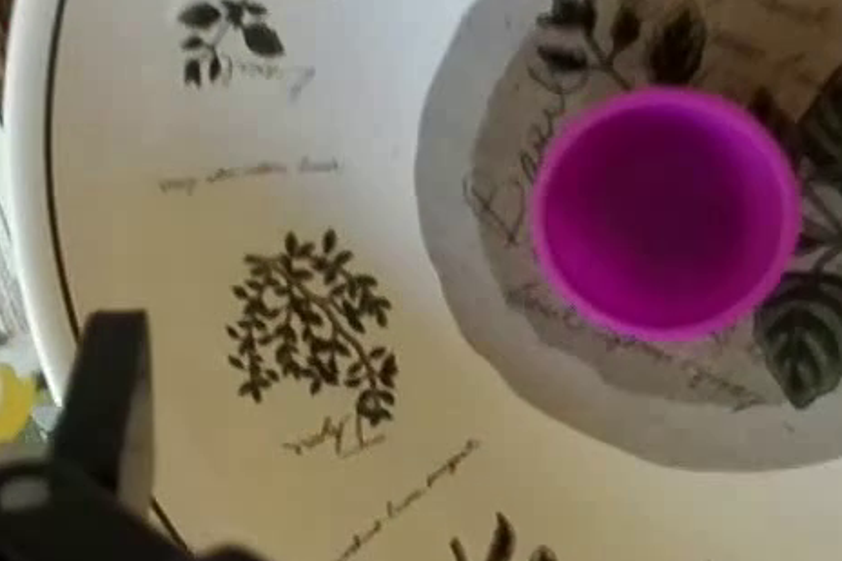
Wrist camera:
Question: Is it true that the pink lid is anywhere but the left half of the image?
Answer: yes

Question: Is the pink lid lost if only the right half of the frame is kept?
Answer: no

